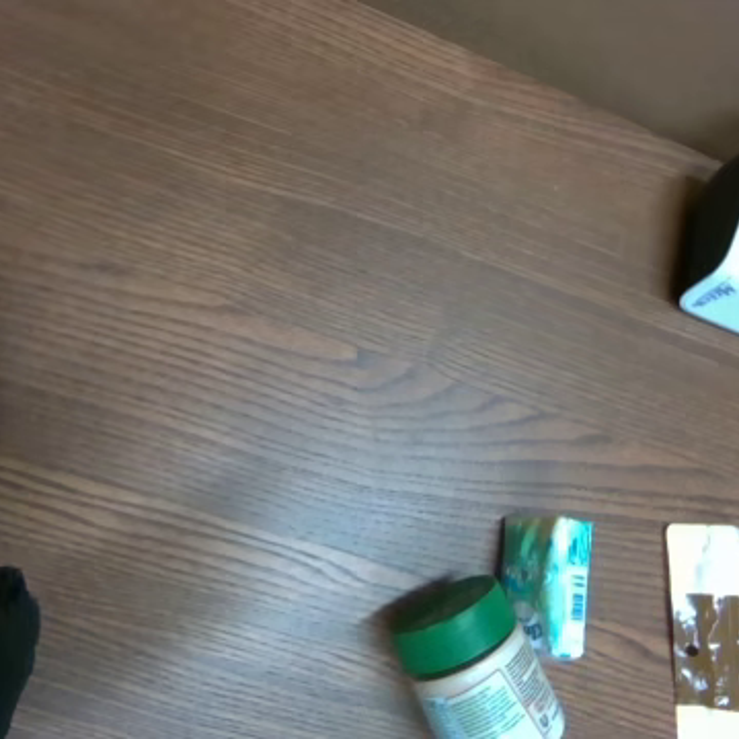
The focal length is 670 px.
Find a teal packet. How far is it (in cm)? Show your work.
Position in the image: (547, 540)
Edges: (541, 654), (549, 517)
Apparent size = sqrt((549 - 541)**2 + (654 - 517)**2) = 137 px
True size ~ 7.4 cm
Depth = focal length * true size / apparent size = 670 * 7.4 / 137 = 36.2 cm
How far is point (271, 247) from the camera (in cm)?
42.4
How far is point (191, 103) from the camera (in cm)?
43.3
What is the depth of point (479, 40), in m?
0.499
